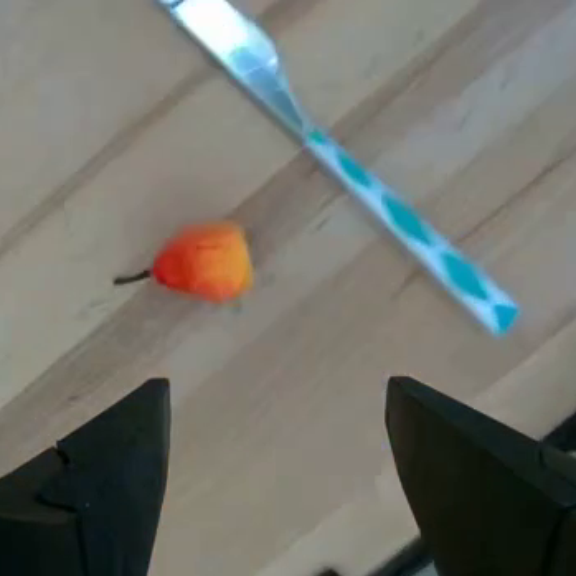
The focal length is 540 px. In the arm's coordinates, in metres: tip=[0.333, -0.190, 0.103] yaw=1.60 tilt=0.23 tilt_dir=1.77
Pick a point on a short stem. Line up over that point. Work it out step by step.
Short stem: pixel (132, 278)
Spot straight below the gripper: (202, 285)
Offset right in the image ≈ -0.024 m
Offset up in the image ≈ -0.002 m
Image right, in the arm's axes = (cos(yaw), sin(yaw)) = (cos(1.60), sin(1.60)) = (-0.029, 1.000)
Image up, in the arm's axes = (-sin(yaw), cos(yaw)) = (-1.000, -0.029)
Move = offset right × image right + offset up × image up = -0.024 × (-0.029, 1.000) + (-0.002) × (-1.000, -0.029) = (0.003, -0.024) m
Target = tip + move = (0.333, -0.190) + (0.003, -0.024) = (0.336, -0.214) m
Distance to move = √(0.003² + (-0.024)²) = 0.024 m
Lined up to begin with (within 0.02 m)? 0.024 ≥ 0.02, so no
